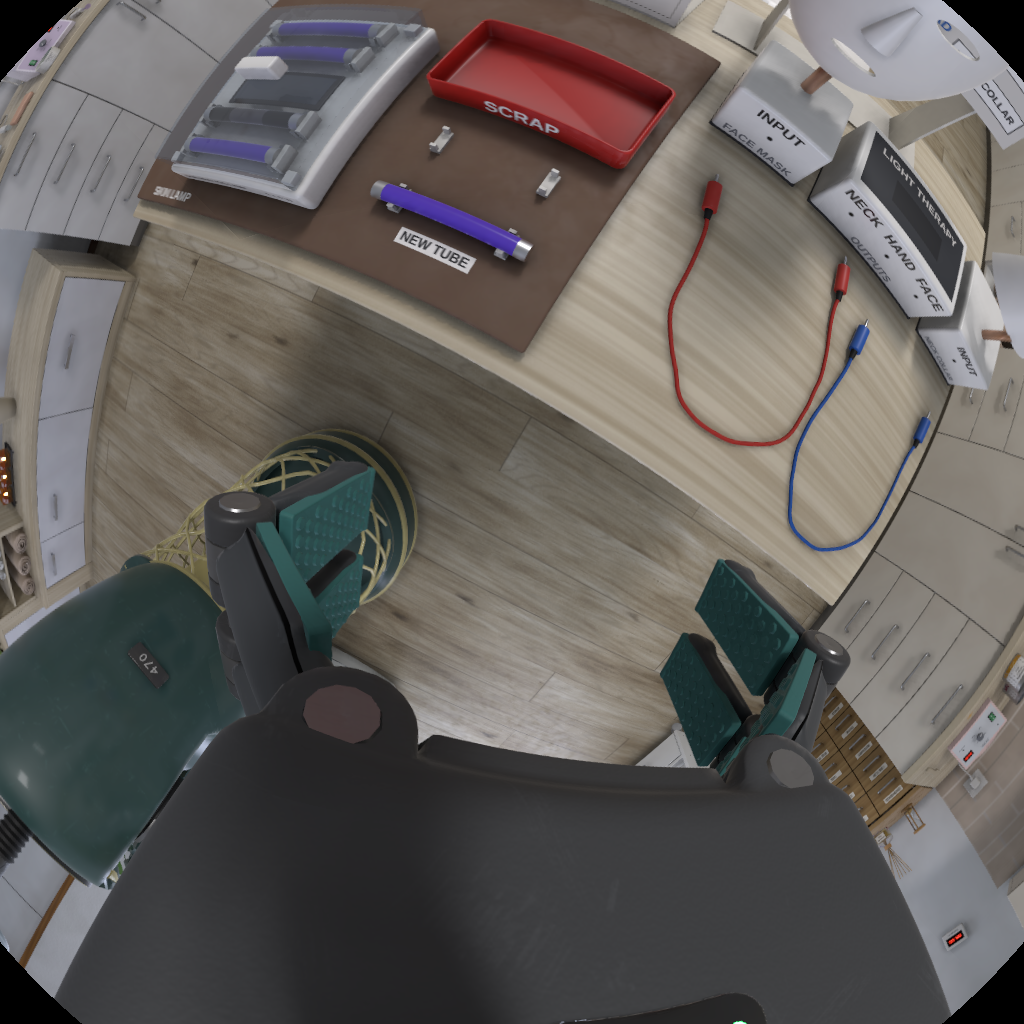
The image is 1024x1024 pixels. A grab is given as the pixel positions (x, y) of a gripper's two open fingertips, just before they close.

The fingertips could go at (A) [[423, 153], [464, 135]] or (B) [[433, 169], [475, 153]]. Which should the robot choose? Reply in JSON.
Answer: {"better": "A", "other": "misses"}

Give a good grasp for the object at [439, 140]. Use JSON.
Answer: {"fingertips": [[412, 144], [473, 139]]}

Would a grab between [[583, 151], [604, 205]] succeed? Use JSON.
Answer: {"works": false, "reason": "misses"}

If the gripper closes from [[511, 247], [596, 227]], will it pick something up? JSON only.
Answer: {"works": false, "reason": "misses"}

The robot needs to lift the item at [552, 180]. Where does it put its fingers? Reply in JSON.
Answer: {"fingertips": [[535, 158], [561, 212]]}

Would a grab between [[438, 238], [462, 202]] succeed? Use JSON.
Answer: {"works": true}

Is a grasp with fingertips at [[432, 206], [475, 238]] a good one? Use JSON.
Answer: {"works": false, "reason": "too_narrow"}

